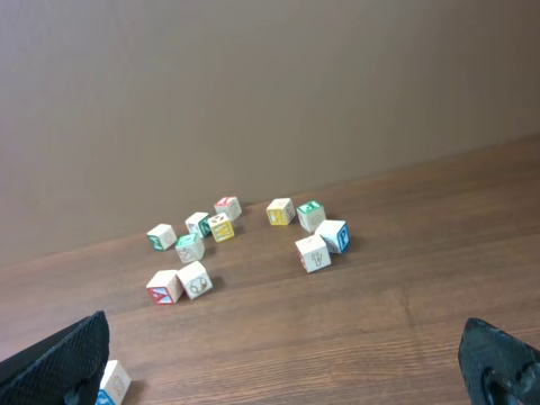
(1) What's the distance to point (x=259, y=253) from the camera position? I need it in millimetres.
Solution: 498 millimetres.
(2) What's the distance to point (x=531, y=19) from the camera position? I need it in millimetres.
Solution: 506 millimetres.
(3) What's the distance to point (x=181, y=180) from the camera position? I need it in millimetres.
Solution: 640 millimetres.
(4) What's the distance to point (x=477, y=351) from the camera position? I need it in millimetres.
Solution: 85 millimetres.
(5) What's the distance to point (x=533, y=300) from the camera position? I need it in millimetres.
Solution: 299 millimetres.
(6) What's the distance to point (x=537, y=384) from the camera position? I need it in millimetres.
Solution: 65 millimetres.
